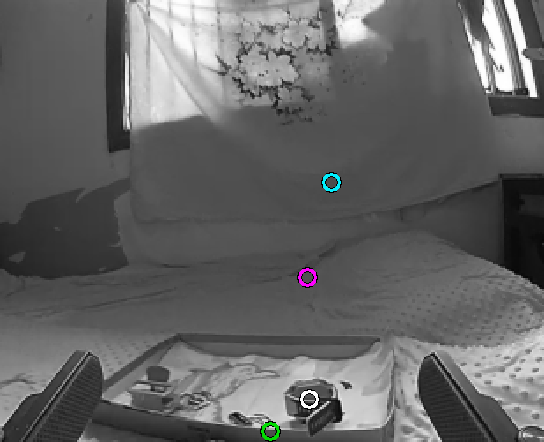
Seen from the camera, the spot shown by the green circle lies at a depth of 30.1 cm.
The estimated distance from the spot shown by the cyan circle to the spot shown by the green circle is 102.1 cm.
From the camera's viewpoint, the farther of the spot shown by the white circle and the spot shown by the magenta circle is the spot shown by the magenta circle.
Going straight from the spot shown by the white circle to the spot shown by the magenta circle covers 75.3 cm.
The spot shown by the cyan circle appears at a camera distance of 124.9 cm.
